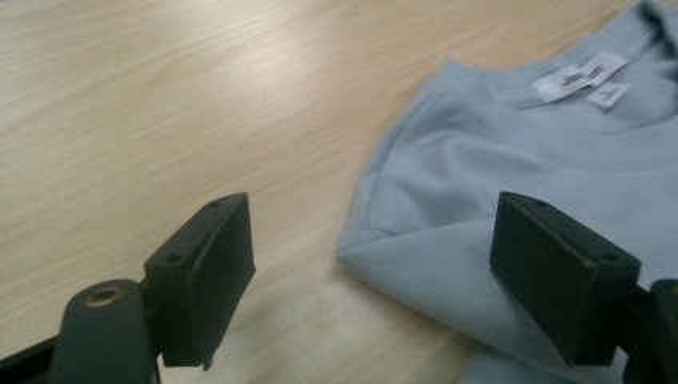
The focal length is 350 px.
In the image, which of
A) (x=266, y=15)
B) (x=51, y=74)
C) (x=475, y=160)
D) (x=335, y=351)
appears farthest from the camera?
(x=266, y=15)

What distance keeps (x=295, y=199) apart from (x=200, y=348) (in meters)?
0.079

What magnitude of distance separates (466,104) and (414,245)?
9.1 centimetres

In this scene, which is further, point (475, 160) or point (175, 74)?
point (175, 74)

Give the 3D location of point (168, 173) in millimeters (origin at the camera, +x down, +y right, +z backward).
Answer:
(-7, -71, -145)

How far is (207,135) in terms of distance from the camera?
15.7 cm

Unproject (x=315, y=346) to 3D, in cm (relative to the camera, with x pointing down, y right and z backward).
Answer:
(5.1, -0.7, -11.3)

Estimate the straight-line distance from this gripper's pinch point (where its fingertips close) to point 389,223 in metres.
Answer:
0.011

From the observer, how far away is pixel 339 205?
14.1 centimetres

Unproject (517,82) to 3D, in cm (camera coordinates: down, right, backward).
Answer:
(-5.7, 9.4, -18.0)

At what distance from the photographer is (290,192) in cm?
14.3

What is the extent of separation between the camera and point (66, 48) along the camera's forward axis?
0.183 meters

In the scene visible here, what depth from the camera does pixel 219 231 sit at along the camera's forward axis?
78 millimetres

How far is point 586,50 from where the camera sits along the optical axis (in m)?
0.197

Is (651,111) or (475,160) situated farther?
(651,111)

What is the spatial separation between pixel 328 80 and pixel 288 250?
0.095 metres

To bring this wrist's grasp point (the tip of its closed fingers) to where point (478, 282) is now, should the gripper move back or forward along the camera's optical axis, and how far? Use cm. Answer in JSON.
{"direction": "back", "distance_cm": 1.9}

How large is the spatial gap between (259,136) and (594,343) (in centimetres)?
13.6

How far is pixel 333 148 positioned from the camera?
157mm

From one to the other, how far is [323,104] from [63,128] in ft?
0.390

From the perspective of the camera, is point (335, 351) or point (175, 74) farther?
point (175, 74)

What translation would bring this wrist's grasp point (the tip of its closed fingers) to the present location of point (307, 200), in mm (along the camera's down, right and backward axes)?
(-3, -23, -29)

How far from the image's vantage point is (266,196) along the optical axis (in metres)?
0.142

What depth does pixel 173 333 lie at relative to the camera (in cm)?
6.6

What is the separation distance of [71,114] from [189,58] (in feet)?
0.203

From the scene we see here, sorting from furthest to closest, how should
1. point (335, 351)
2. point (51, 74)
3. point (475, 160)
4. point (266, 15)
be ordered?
point (266, 15) > point (51, 74) > point (475, 160) > point (335, 351)

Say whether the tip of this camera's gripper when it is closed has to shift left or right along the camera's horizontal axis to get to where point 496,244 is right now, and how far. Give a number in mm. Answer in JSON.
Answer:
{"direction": "right", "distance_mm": 33}
